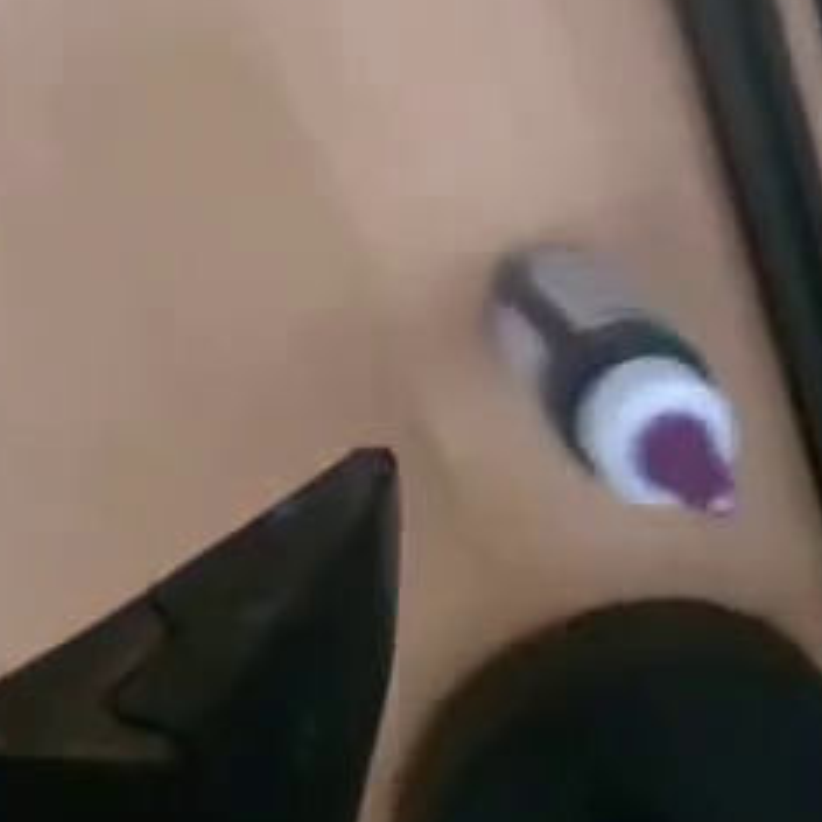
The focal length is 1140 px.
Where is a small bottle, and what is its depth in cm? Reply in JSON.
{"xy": [638, 411], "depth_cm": 21.8}
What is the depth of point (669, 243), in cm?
31.1
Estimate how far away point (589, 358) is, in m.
0.233
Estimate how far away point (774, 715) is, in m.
0.335
